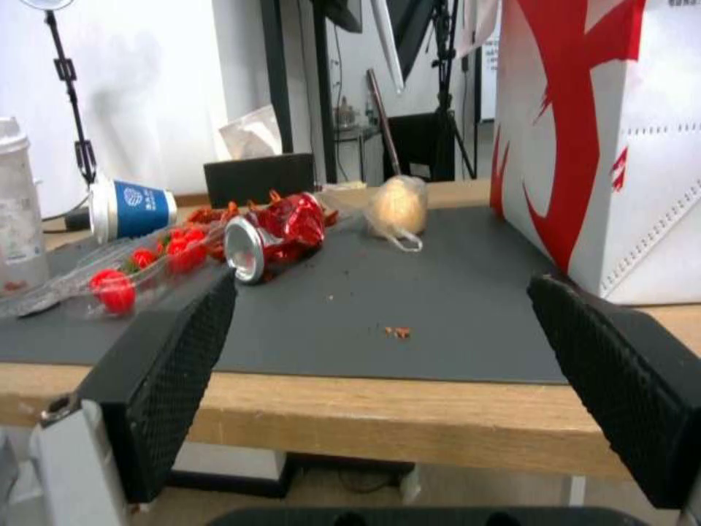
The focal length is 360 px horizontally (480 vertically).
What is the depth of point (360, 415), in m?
0.20
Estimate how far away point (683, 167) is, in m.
0.23
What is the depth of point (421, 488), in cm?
111.3
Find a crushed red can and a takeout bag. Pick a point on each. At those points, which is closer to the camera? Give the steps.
Crushed red can: pixel (276, 234), depth ≈ 39.6 cm
Takeout bag: pixel (597, 154), depth ≈ 25.1 cm
Depths: 25.1 < 39.6
Answer: takeout bag
